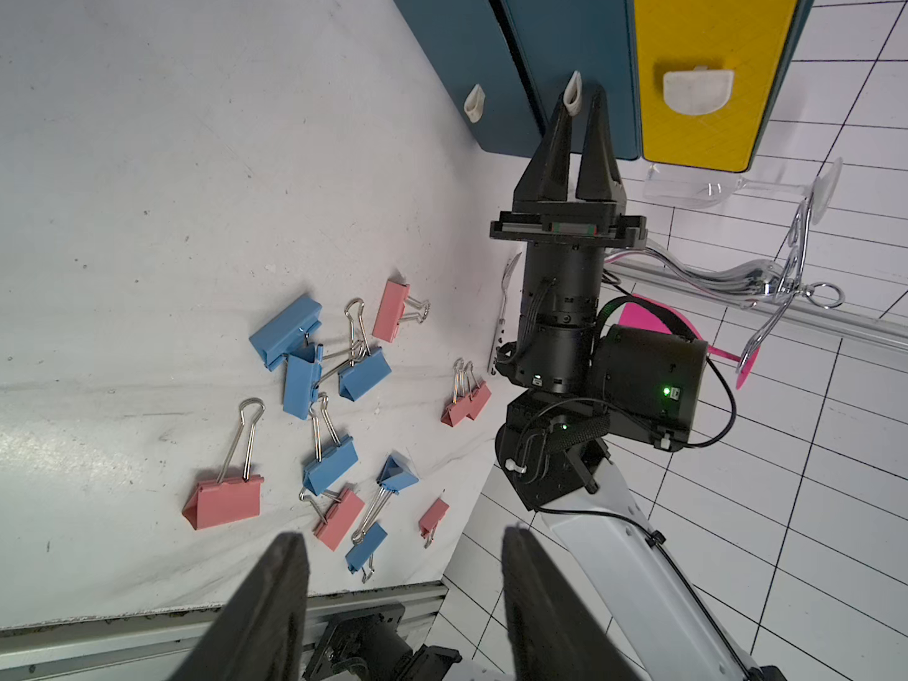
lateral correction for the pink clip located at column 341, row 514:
Left
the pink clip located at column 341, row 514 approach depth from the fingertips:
225 millimeters
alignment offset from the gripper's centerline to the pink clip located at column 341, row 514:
51 millimeters left, 272 millimeters down
